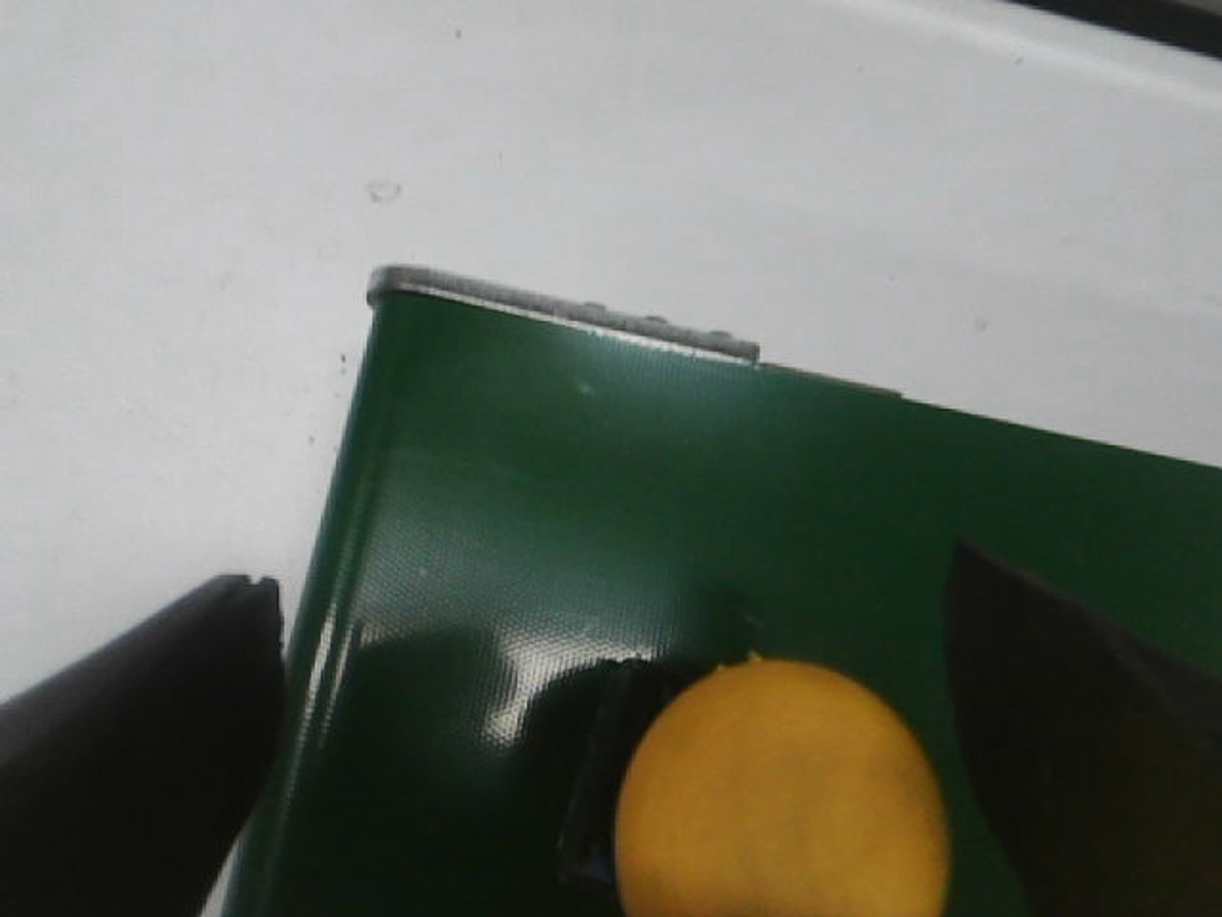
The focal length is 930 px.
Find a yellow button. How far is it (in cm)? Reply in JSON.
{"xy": [783, 795], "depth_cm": 10.6}
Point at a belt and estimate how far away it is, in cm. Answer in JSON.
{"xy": [573, 495], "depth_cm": 18.1}
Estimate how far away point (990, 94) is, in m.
0.31
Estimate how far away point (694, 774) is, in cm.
11.0
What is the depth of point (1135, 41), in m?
0.33
